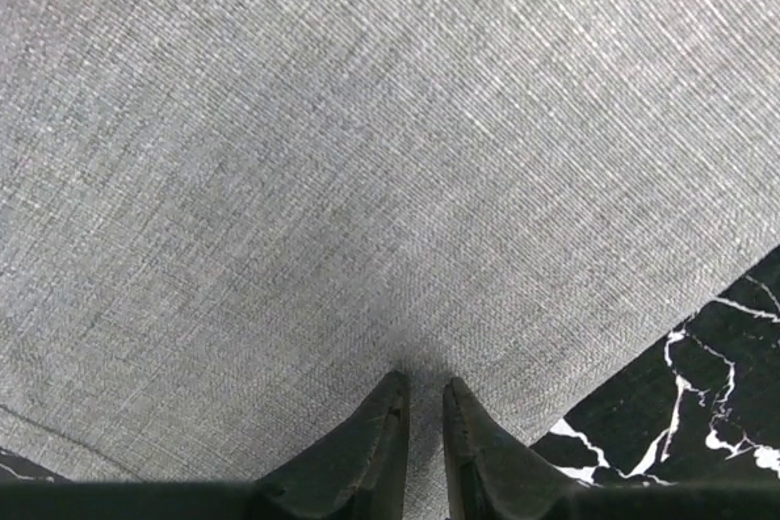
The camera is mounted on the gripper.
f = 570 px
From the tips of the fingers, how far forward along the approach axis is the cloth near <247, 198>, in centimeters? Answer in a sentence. In the pointing direction, the distance still to close between the jaws and the cloth near <247, 198> is 1.2 centimetres.
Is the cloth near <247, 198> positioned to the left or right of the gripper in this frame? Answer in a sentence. From the hand's current position, the cloth near <247, 198> is to the left.
